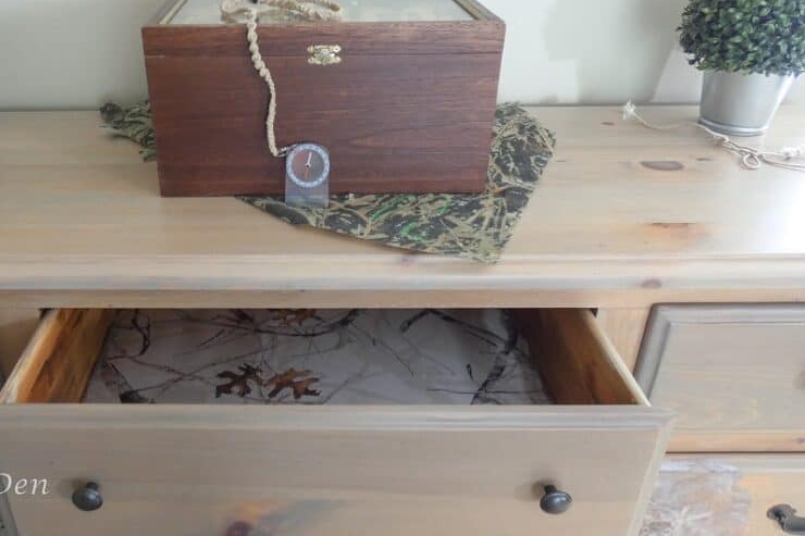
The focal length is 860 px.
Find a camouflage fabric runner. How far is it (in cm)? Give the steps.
Pixel: (401, 209)
Endpoints: (104, 122), (525, 202)
Size in the image = √((525 − 104)² + (202 − 122)²) = 429 px
Real size ≈ 44.6 cm
Distance from the camera = focal length × real size / size in the image = 860 × 44.6 / 429 = 89.4 cm
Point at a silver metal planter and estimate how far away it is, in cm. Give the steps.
Pixel: (742, 101)
Endpoints: (702, 109), (789, 90)
Size in the image = √((789 − 702)² + (109 − 90)²) = 89 px
Real size ≈ 10.9 cm
Distance from the camera = focal length × real size / size in the image = 860 × 10.9 / 89 = 105.3 cm
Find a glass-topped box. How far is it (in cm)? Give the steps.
Pixel: (323, 86)
Endpoints: (149, 86), (497, 83)
Size in the image = √((497 − 149)² + (86 − 83)²) = 348 px
Real size ≈ 35.8 cm
Distance from the camera = focal length × real size / size in the image = 860 × 35.8 / 348 = 88.5 cm
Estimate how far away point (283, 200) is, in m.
0.92
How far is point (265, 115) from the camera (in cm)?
88.5
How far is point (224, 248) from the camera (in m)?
0.84
